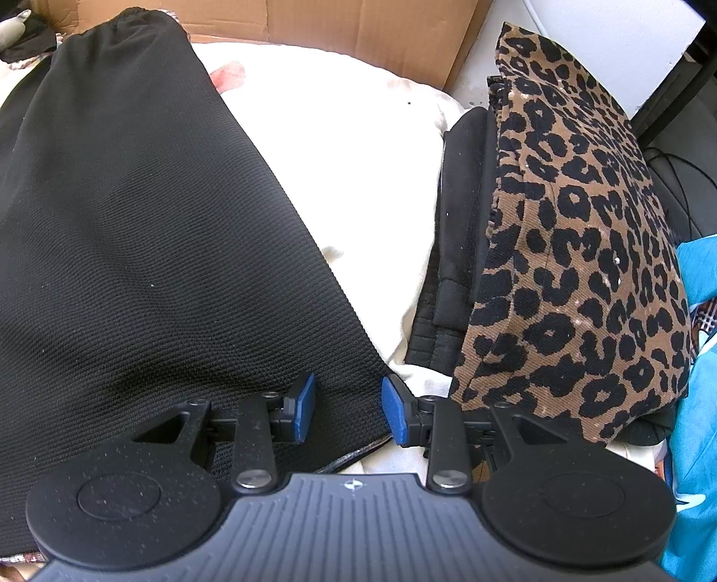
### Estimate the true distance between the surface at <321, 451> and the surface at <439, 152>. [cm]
Roughly 21.2cm.

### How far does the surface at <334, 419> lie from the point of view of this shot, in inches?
Somewhere near 5.3in.

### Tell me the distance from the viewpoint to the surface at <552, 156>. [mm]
Depth: 162mm.

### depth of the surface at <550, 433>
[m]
About 0.069m from the camera.

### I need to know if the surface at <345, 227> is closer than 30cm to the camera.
Yes

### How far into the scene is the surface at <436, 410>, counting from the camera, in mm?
It's roughly 88mm from the lens.

